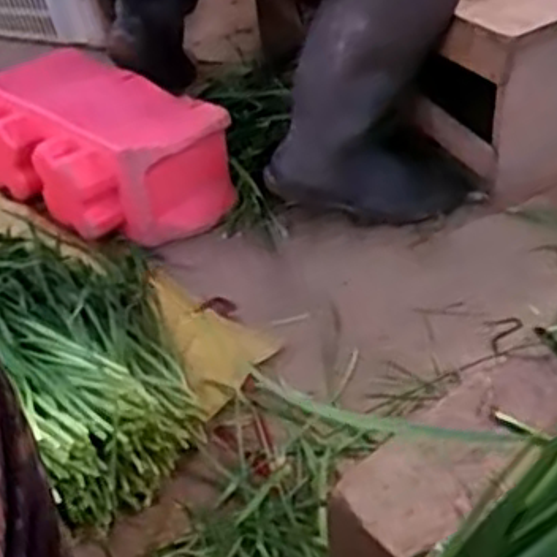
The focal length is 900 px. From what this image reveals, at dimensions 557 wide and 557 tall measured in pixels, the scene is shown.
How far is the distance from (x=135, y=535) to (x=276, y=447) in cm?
15.5

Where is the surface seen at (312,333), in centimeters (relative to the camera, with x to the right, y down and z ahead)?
(3.9, 6.1, 99.6)

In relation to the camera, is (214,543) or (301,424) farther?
(301,424)

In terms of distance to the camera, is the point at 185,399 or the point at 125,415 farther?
the point at 185,399

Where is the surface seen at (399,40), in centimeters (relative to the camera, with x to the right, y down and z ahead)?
(14.3, -28.0, 104.8)

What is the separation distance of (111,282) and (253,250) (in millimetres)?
186

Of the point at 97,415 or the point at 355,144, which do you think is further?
the point at 355,144

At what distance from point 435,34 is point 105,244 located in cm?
47.4

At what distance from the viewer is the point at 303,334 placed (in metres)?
0.99

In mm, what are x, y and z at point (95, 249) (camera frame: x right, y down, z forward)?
(-223, -36, 1123)

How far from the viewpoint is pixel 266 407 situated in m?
0.92

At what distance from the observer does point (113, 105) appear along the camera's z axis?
1.18 m

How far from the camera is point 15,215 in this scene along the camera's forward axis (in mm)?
1159

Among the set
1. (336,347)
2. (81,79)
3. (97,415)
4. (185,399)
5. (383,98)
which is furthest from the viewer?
(81,79)

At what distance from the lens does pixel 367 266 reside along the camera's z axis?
43.16 inches

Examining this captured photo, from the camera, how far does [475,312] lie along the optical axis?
40.05 inches

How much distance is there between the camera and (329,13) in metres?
1.05

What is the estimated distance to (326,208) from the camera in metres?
1.13

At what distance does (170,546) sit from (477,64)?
0.63m

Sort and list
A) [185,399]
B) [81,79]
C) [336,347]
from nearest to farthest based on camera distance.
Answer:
[185,399] → [336,347] → [81,79]

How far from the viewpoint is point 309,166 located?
1113 mm

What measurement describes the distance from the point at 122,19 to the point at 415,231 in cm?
53.3

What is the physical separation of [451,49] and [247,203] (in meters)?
0.32
